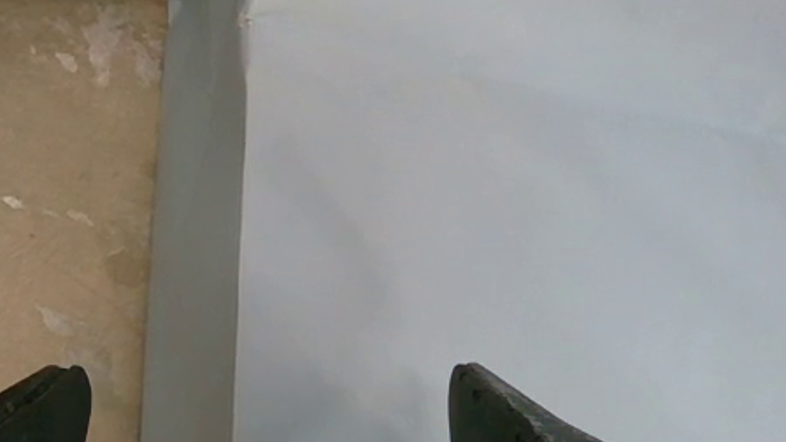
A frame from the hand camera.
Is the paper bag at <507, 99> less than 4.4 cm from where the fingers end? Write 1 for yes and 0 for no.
0
